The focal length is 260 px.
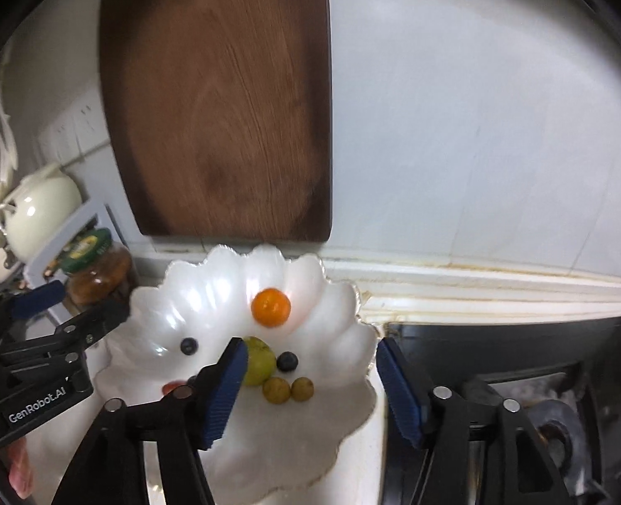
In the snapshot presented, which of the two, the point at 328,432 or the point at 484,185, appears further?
the point at 484,185

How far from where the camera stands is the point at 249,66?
17.1 centimetres

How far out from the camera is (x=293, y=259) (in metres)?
0.32

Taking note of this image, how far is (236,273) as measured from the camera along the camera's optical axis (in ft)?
1.03

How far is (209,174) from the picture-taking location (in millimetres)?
242

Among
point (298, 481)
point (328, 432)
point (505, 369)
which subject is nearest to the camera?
point (298, 481)

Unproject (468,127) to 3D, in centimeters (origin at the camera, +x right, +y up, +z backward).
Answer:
(15.4, 12.6, -19.5)

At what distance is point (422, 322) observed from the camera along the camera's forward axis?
0.28 meters

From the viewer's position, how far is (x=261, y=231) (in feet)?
0.90

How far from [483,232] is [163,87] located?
1.277 ft

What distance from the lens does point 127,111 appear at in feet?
0.66

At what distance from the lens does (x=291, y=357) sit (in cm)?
24.4

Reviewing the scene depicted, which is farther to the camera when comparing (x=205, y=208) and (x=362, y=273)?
(x=362, y=273)

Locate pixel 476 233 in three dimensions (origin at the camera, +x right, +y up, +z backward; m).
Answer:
(0.201, 0.027, -0.264)

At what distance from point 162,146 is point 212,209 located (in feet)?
0.31

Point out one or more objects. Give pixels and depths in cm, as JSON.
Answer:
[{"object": "white scalloped plate", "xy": [209, 294], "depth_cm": 30.4}, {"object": "dark stove", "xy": [516, 360], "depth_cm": 21.5}, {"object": "green fruit", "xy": [261, 363], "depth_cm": 21.4}]

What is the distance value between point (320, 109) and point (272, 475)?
0.945ft

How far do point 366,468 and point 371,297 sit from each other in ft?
0.69
